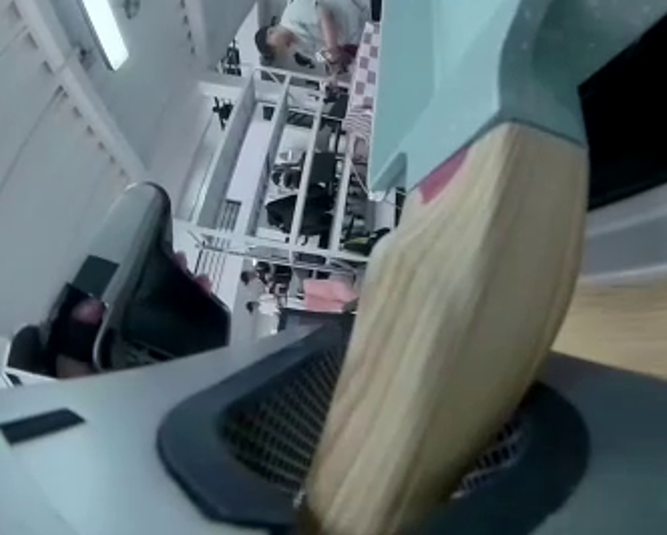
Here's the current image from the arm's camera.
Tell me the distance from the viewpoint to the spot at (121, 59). Approx. 66.8 in
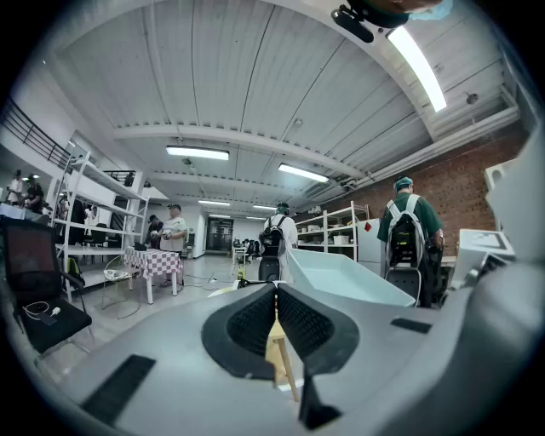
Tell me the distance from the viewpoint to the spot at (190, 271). Approx. 132.3 in
